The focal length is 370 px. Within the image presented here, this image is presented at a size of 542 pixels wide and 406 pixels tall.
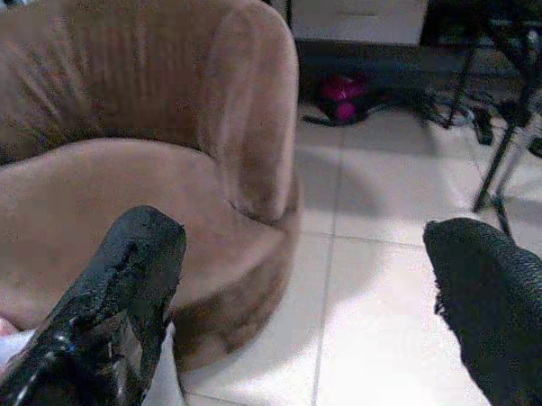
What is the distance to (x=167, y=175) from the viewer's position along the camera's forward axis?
79.9 centimetres

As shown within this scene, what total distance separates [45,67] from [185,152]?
378mm

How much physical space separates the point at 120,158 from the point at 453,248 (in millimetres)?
871

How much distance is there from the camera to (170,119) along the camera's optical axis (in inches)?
34.90

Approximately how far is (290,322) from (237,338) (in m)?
0.211

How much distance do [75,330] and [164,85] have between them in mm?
873

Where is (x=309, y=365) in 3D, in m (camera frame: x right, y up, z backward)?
(0.088, -0.375, -0.847)

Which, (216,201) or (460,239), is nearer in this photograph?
(460,239)

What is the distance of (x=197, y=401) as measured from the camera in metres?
0.812

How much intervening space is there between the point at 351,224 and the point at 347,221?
0.70 inches

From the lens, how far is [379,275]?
3.460 feet

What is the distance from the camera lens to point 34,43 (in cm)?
84.8

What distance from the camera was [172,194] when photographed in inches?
29.42

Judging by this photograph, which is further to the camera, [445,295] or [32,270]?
[32,270]

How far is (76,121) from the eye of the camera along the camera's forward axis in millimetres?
933

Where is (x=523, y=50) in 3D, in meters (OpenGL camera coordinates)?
(0.692, 0.417, -0.981)

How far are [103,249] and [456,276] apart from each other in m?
0.081

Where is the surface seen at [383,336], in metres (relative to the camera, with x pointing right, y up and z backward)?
(0.283, -0.334, -0.916)

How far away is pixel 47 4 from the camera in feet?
2.823

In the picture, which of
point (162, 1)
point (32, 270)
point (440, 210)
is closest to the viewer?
point (32, 270)

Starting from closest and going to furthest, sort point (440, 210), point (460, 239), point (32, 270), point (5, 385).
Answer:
point (5, 385) < point (460, 239) < point (32, 270) < point (440, 210)

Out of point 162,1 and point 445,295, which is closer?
point 445,295

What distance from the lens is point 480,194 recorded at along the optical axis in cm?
119.1
